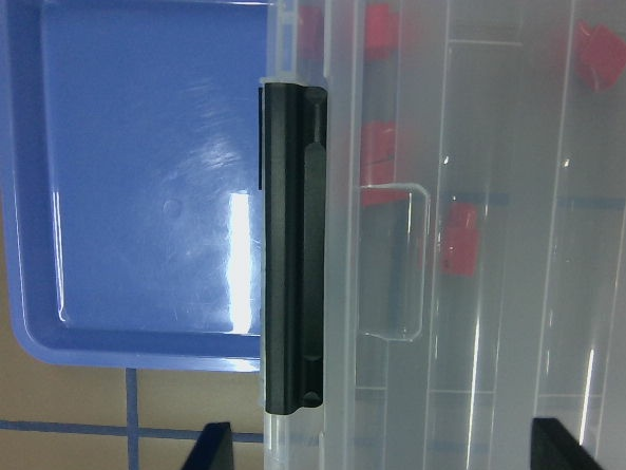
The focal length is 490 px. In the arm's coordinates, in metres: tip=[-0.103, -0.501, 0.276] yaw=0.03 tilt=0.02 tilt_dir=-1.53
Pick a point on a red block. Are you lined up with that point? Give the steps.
Red block: pixel (604, 55)
Where the gripper would land: (357, 280)
Offset right in the image ≈ 0.196 m
Offset up in the image ≈ 0.177 m
Image right, in the arm's axes = (cos(yaw), sin(yaw)) = (cos(0.03), sin(0.03)) = (1.000, 0.030)
Image up, in the arm's axes = (-sin(yaw), cos(yaw)) = (-0.030, 1.000)
Move = offset right · image right + offset up · image up = 0.196 · (1.000, 0.030) + 0.177 · (-0.030, 1.000) = (0.191, 0.183) m
Target = tip + move = (-0.103, -0.501) + (0.191, 0.183) = (0.088, -0.318) m
Length of the move = √(0.191² + 0.183²) = 0.265 m
Lined up (within 0.02 m)? 0.265 ≥ 0.02, so no
